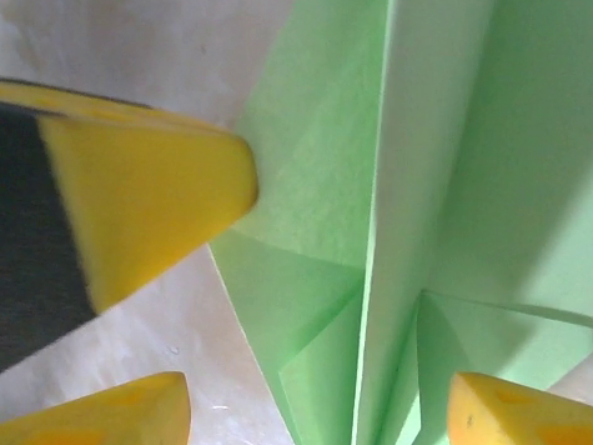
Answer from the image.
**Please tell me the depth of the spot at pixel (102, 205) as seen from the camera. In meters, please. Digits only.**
0.085

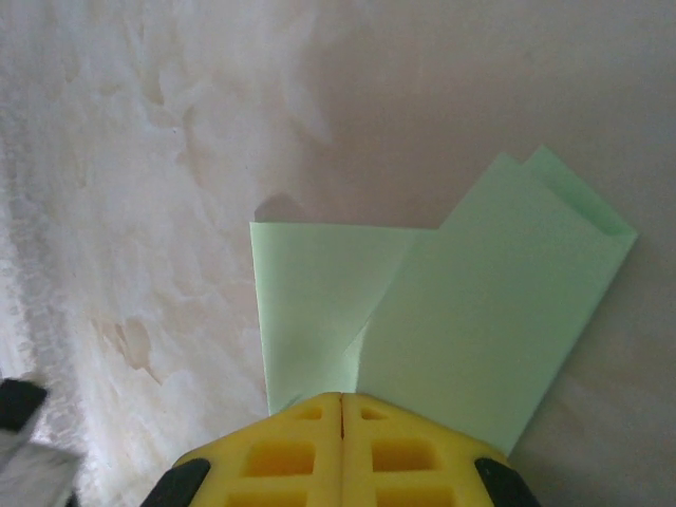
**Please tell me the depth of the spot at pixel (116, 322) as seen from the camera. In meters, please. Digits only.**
0.193

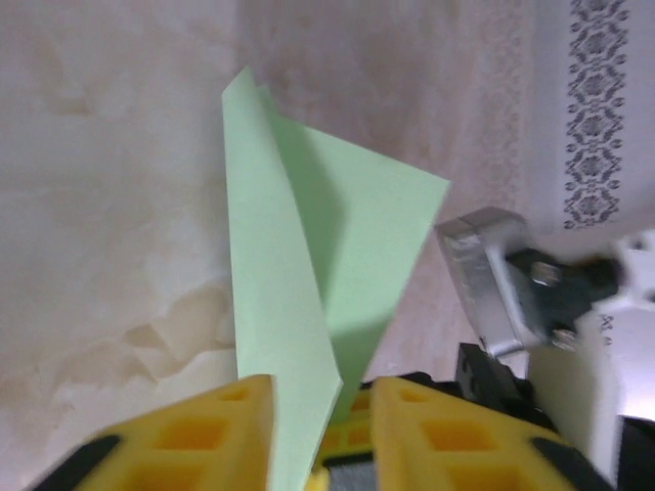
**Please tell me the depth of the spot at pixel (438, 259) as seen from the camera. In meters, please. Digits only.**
0.319

